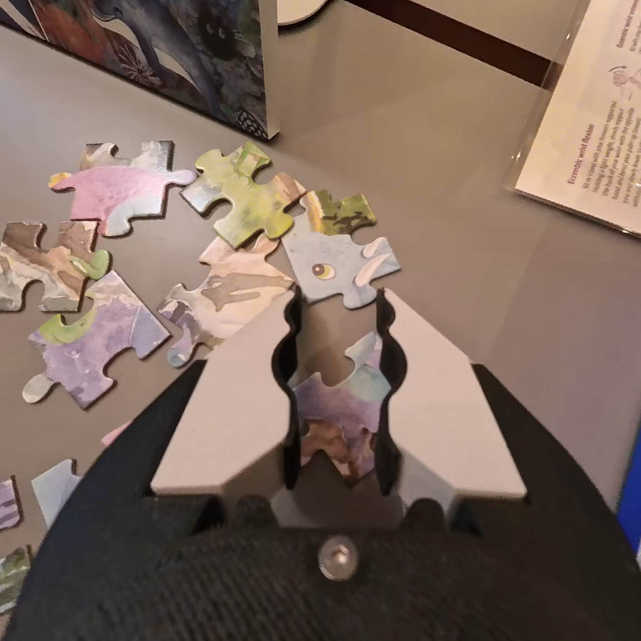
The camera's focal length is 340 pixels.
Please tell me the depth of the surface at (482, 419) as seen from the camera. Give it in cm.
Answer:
About 7.4 cm.
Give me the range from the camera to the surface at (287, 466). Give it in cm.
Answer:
About 7.4 cm.
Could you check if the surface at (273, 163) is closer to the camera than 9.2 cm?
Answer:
No.
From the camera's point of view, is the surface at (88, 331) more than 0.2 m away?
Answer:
No.
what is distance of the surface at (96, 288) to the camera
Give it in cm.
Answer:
About 16.7 cm.
